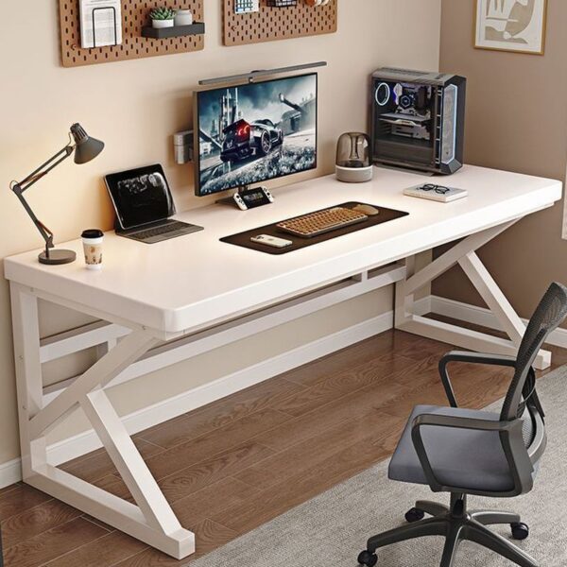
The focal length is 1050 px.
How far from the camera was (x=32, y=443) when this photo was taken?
3.41m

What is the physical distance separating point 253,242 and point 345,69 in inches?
47.5

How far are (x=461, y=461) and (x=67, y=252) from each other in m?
1.36

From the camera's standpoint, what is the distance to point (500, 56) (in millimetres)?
4484

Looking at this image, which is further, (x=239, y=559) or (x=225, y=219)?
(x=225, y=219)

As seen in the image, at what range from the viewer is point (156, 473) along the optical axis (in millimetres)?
3516

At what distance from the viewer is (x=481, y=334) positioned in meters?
4.59

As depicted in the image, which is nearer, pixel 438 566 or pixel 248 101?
pixel 438 566

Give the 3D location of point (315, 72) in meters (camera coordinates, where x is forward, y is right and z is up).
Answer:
(4.07, 0.12, 0.82)

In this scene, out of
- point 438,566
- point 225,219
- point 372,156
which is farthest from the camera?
point 372,156

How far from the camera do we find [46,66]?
3217 millimetres

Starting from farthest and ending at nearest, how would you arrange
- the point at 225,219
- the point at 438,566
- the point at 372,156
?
the point at 372,156 → the point at 225,219 → the point at 438,566

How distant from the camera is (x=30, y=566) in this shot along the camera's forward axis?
9.87 feet

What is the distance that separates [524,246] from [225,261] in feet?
6.18

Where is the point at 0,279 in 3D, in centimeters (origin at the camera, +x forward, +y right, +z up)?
(326, -88, 1)

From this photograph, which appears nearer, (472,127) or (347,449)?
(347,449)

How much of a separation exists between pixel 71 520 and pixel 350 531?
861mm

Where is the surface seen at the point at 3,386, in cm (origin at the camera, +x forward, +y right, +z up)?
(338, -90, -33)

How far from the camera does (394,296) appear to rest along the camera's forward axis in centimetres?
478

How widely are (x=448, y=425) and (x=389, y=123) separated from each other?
6.77 ft

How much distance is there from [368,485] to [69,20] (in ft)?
5.73

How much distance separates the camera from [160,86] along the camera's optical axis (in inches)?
140

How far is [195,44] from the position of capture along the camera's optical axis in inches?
143
